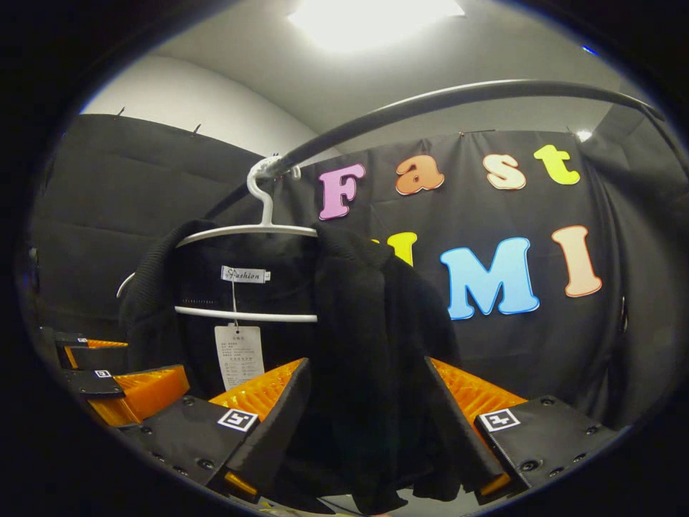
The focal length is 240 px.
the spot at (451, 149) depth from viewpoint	93.9 centimeters
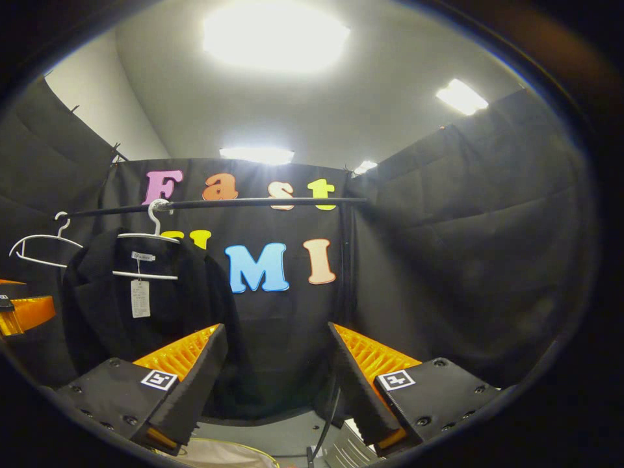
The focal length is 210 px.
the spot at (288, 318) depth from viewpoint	101.5 centimeters
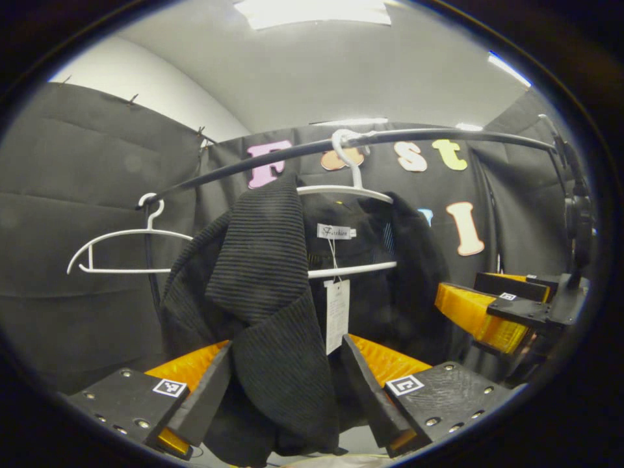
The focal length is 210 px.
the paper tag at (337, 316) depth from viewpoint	21.1 centimeters
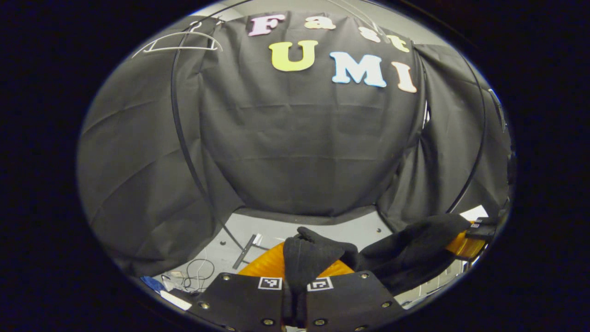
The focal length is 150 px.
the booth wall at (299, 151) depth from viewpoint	86.5 centimeters
